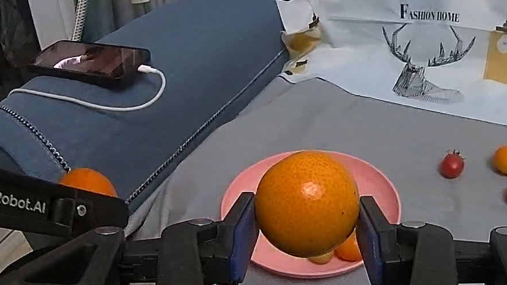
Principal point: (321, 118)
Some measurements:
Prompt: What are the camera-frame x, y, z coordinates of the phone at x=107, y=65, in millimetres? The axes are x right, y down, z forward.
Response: -240, -47, 470

